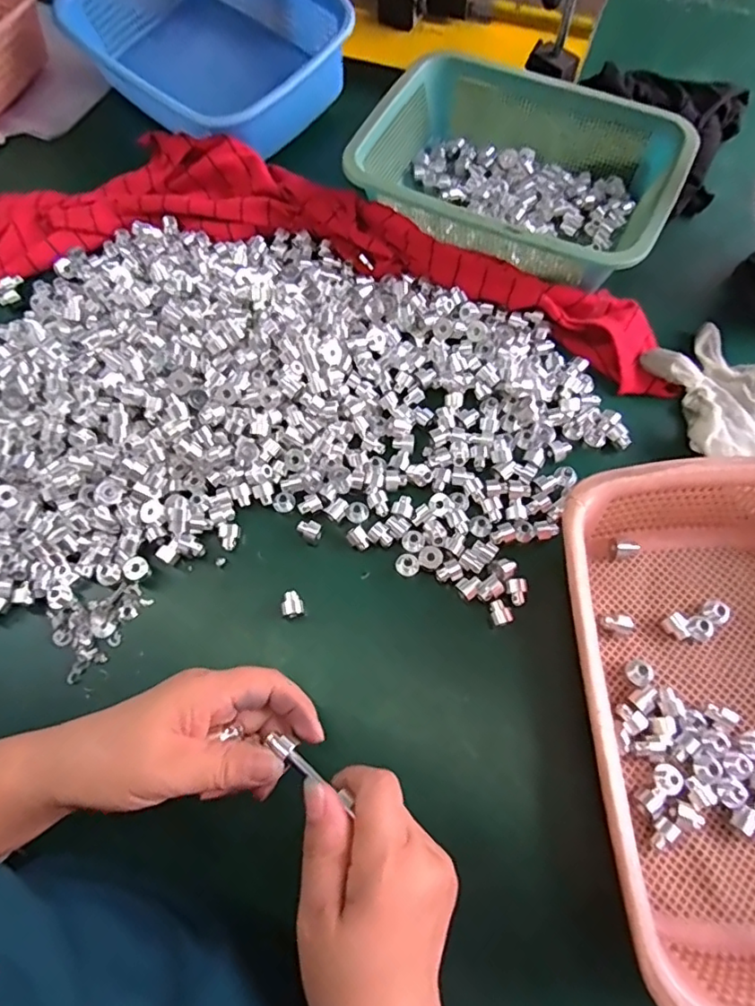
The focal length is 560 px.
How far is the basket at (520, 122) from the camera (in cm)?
50.3
